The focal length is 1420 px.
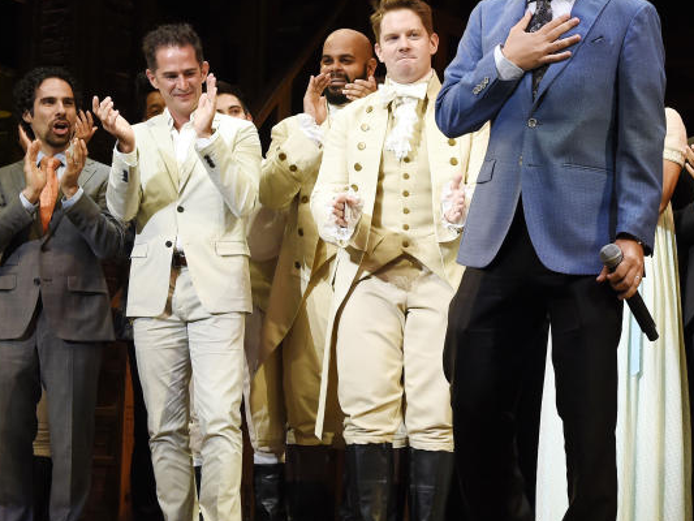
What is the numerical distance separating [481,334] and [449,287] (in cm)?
134

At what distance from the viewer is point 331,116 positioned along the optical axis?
475 cm

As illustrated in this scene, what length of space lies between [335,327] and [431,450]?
0.51 m

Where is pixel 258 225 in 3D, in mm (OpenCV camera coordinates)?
(-322, -126, 5206)

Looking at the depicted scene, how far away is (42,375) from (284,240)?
3.10ft

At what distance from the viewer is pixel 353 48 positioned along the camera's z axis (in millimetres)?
5074

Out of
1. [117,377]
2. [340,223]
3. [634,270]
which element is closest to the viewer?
[634,270]

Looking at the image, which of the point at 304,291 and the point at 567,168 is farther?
the point at 304,291

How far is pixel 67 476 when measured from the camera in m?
4.79

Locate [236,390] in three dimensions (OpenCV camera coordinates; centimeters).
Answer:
(-35, 41, 455)

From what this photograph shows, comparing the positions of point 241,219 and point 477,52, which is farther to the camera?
point 241,219

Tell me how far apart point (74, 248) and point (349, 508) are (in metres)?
1.30

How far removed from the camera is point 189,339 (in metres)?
4.58

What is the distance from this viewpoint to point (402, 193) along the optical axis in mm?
4553

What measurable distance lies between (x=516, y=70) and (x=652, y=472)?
1.77 metres

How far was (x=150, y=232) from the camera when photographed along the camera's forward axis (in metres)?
4.68

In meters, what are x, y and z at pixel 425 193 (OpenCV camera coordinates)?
(0.25, -0.22, 4.54)

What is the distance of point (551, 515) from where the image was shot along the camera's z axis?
4.43m

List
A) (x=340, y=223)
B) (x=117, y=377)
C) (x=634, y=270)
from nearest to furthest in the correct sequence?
1. (x=634, y=270)
2. (x=340, y=223)
3. (x=117, y=377)

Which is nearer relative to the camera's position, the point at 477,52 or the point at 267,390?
the point at 477,52

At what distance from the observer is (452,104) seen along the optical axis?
3253mm

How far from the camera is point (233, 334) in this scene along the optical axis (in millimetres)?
4544

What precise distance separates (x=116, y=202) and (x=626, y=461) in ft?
6.07
